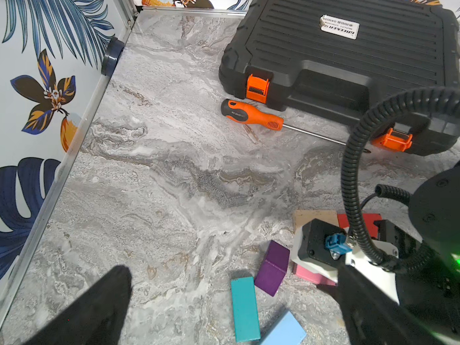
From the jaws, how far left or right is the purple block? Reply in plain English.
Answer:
0.049 m right, more or less.
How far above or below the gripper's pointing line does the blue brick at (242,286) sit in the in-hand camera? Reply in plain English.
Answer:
The blue brick at (242,286) is 0.180 m down.
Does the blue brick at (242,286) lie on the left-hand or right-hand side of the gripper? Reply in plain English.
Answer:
The blue brick at (242,286)? right.
